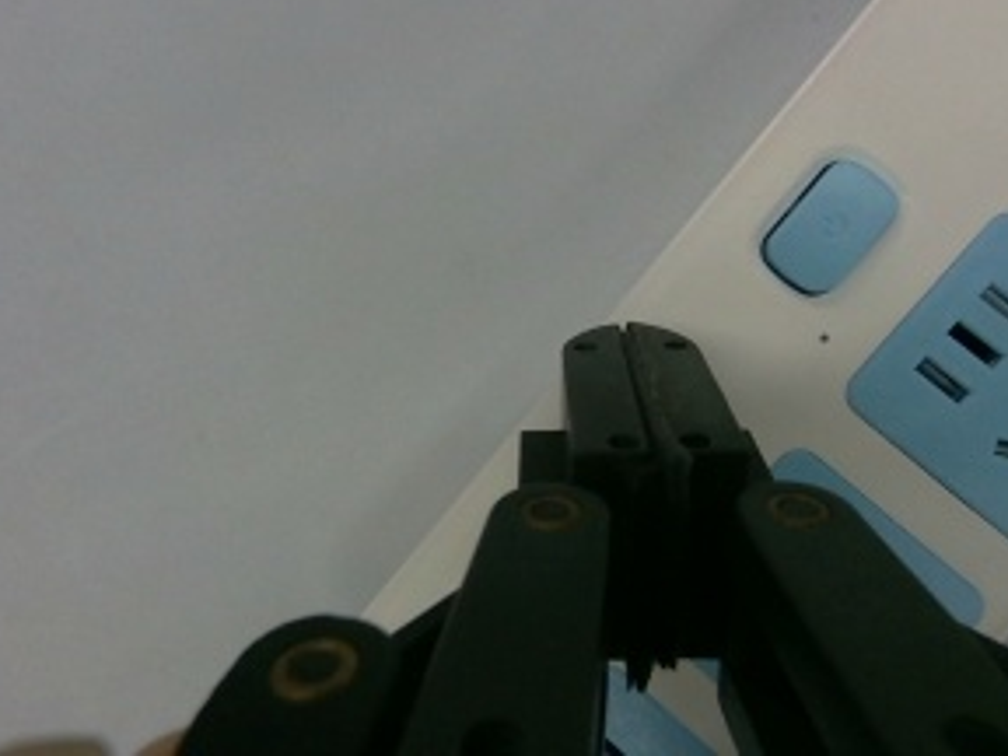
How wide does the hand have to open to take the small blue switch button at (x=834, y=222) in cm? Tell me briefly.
That'd be about 1.1 centimetres.
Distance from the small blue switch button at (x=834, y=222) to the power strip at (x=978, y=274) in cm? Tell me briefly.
It comes to 2.0 centimetres.
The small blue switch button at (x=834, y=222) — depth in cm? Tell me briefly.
Looks like 10.2 centimetres.
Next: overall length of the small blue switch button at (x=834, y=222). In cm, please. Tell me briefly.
Maybe 1.8 centimetres.
